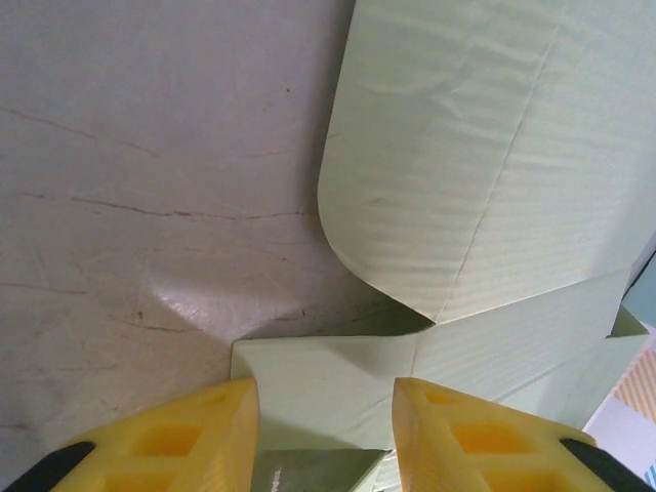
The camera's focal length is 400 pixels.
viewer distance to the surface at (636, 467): 0.575 metres.
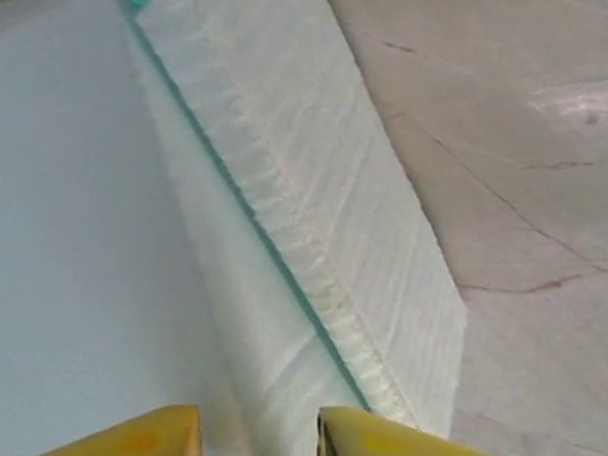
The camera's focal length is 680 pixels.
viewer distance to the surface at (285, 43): 0.100 metres.
